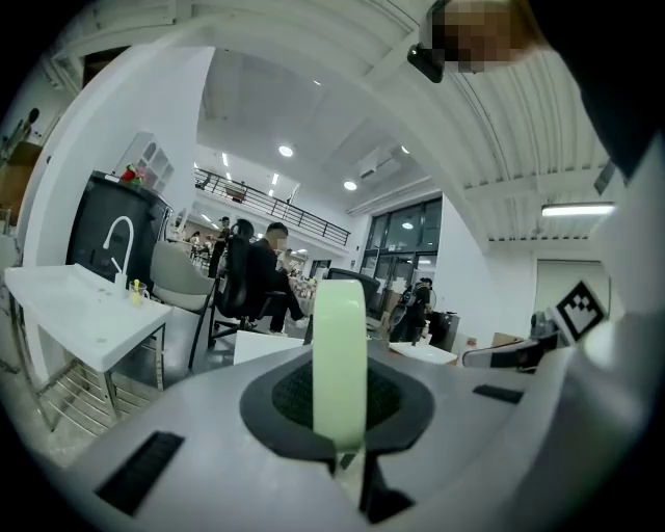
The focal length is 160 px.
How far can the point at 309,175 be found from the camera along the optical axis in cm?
614.2

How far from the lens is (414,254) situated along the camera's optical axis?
4817 millimetres

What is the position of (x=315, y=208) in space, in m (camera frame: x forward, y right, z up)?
(6.929, -0.713, 2.661)

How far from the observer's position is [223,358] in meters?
1.02

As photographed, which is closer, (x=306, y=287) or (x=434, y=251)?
(x=306, y=287)

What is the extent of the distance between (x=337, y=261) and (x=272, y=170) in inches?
200.42

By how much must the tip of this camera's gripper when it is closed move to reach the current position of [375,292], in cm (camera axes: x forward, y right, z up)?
(129.7, 40.4, -18.9)

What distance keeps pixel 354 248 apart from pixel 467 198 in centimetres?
550.0

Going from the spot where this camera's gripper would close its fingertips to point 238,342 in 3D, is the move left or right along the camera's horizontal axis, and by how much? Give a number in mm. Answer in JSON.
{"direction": "left", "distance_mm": 406}

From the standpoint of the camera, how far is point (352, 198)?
7.13 m

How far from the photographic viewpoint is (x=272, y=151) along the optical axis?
503.6cm

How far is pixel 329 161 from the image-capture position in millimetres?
5438

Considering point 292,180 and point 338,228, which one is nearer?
point 292,180

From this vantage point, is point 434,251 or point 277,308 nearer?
point 277,308

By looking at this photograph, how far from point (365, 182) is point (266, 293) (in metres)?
6.31

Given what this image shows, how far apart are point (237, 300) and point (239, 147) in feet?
21.86

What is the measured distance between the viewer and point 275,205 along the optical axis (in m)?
5.96

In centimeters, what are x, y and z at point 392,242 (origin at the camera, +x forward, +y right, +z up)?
(580.2, 236.7, 91.5)

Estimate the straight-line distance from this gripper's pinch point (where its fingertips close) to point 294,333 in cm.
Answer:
218.6

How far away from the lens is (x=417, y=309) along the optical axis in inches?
90.23

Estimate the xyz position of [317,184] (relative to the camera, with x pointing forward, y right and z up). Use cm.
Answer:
(659.9, -60.8, 369.7)

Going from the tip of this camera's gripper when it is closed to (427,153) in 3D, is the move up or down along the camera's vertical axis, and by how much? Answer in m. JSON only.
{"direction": "up", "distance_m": 1.231}

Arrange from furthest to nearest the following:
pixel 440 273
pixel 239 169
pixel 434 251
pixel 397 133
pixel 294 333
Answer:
pixel 239 169, pixel 434 251, pixel 440 273, pixel 294 333, pixel 397 133

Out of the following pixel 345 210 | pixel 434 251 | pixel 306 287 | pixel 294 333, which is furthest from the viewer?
pixel 345 210

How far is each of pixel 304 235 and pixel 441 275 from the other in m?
5.22

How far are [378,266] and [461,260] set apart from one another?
307.8 centimetres

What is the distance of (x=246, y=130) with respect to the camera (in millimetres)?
4148
